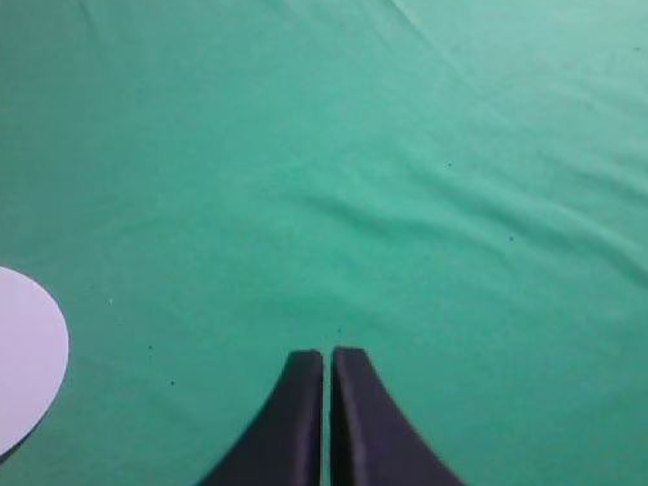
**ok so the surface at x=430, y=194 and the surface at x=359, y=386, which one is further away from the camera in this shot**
the surface at x=430, y=194

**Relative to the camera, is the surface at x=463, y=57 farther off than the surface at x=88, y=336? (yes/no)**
yes

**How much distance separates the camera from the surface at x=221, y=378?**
roughly 12.8 inches

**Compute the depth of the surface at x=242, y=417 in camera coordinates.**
roughly 12.4 inches

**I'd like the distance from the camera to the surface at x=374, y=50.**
roughly 18.5 inches

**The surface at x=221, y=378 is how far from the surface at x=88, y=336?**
roughly 3.0 inches

